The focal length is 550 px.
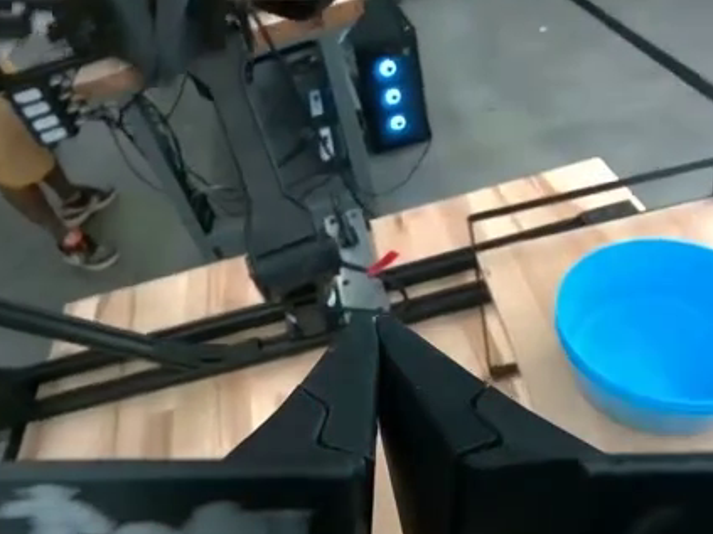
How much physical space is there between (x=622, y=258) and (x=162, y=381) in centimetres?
48.9

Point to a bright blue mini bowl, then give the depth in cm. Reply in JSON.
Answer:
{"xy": [673, 324], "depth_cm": 35.2}

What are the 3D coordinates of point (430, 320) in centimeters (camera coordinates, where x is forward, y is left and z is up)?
(61.0, -8.1, -5.9)

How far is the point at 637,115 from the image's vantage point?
218.0 cm

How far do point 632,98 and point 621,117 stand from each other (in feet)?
0.453

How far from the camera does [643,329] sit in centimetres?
35.4

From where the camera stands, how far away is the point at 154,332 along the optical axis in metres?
0.679

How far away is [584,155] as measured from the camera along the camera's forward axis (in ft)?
6.808

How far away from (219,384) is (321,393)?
0.569 metres

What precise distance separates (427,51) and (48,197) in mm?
2008

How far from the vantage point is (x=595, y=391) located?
33.0 centimetres

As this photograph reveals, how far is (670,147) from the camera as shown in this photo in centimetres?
200.6

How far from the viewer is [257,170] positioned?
504 millimetres

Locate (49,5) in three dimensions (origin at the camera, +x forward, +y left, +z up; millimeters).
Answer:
(247, 143, 122)

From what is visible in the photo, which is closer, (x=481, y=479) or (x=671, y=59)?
(x=481, y=479)

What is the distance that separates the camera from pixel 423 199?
6.870 feet

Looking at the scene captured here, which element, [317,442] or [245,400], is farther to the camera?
[245,400]

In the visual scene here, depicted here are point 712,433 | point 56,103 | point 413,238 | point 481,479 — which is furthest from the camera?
point 56,103
